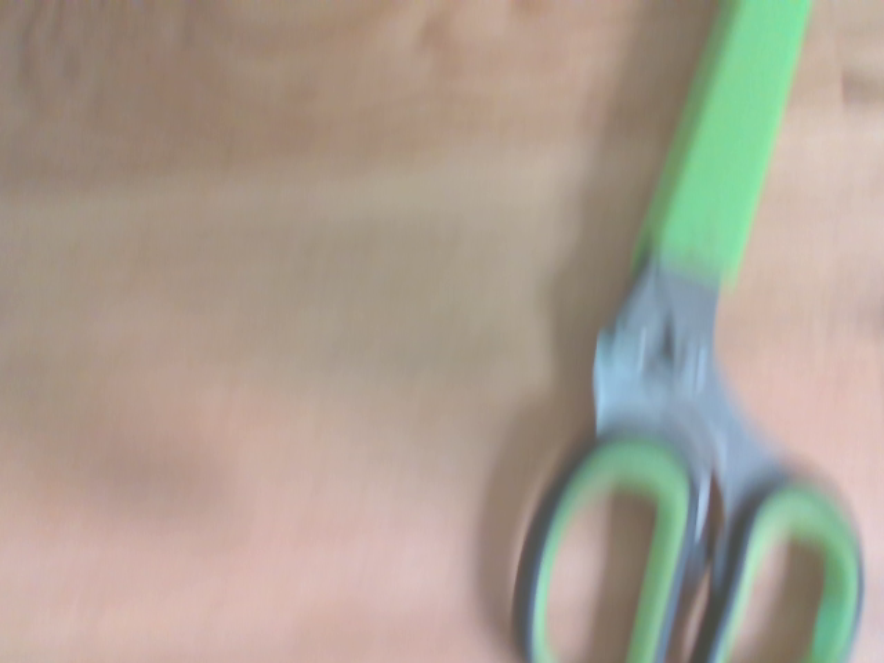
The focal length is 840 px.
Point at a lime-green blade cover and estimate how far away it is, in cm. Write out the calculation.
Pixel: (705, 203)
Edges: (681, 118), (773, 146)
Apparent span = √((773 - 681)² + (146 - 118)²) = 96 px
Actual span ≈ 2.3 cm
Depth = focal length · actual span / apparent span = 840 · 2.3 / 96 = 20.1 cm
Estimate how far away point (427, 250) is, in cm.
21.9
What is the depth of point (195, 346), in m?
0.215
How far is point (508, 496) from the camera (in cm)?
21.4
